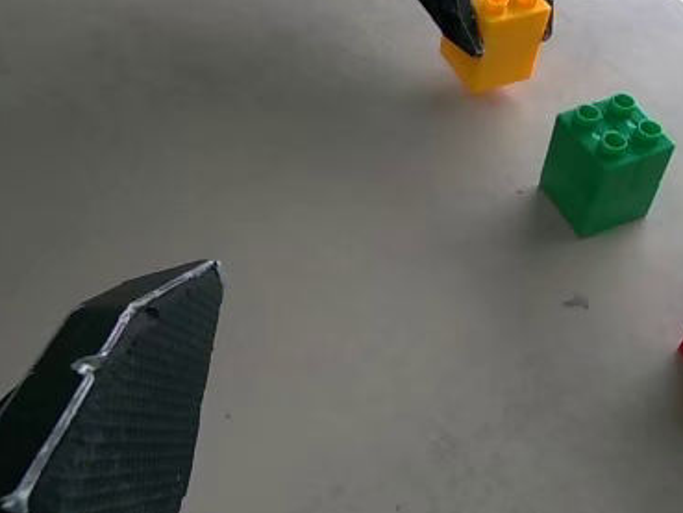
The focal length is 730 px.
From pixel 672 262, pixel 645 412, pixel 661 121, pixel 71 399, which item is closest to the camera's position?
pixel 71 399

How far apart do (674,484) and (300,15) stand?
26.1 centimetres

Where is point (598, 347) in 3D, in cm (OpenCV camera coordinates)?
(8.5, 3.0, 23.4)

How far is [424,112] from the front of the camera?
305mm

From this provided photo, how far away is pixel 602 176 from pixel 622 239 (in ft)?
0.108

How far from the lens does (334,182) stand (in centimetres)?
28.2

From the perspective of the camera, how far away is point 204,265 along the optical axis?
9.8cm

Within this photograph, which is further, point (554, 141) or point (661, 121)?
point (661, 121)

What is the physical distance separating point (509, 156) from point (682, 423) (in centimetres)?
12.2

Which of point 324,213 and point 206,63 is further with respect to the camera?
point 206,63

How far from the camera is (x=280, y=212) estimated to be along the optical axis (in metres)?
0.273

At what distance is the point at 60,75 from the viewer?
1.061 ft

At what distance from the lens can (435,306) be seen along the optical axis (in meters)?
0.246

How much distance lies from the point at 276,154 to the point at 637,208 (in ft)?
0.464

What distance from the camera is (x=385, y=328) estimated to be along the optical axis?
24.0cm

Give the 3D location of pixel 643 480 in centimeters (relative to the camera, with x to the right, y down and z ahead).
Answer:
(8.7, 6.5, 20.6)

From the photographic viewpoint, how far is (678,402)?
220 mm

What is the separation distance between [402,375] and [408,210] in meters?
0.069

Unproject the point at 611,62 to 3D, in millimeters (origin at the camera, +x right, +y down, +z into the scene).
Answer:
(128, -92, 326)

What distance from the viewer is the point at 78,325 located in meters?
0.079

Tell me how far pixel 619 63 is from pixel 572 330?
155 millimetres

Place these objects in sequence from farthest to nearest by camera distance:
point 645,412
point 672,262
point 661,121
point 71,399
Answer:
point 661,121 > point 672,262 > point 645,412 > point 71,399

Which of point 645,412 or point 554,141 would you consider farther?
point 554,141
